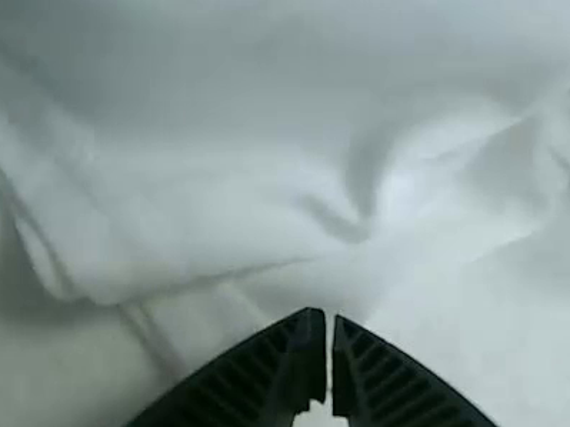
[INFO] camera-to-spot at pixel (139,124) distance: 14.0 cm
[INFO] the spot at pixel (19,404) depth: 13.4 cm
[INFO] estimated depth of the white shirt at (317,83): 13.8 cm
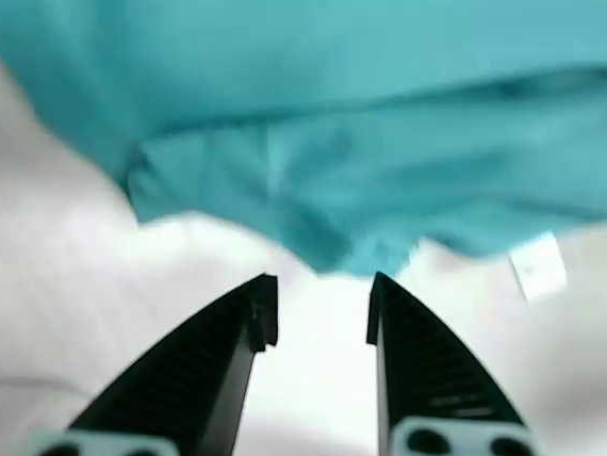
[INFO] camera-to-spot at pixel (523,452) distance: 7.3 cm
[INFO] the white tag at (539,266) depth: 16.9 cm
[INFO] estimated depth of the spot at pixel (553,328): 18.9 cm
